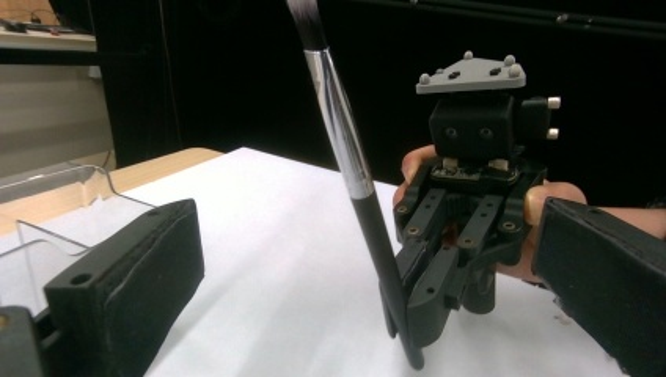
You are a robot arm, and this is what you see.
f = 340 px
1. How far away from the viewer does the spot at [457, 65] sit?
A. 332 millimeters
B. 196 millimeters
B. 196 millimeters
2. How far away from the viewer does the spot at [288, 142] sit?
A. 675 millimeters
B. 1358 millimeters
B. 1358 millimeters
3. How far away from the viewer does the spot at [13, 80] sit?
A. 1218 millimeters
B. 1837 millimeters
A. 1218 millimeters
4. How far away from the viewer does the spot at [280, 55] sit?
A. 2324 millimeters
B. 1257 millimeters
C. 679 millimeters
B. 1257 millimeters
5. How far away from the viewer does the spot at [374, 68] sit?
A. 2306 millimeters
B. 4690 millimeters
C. 1134 millimeters
C. 1134 millimeters
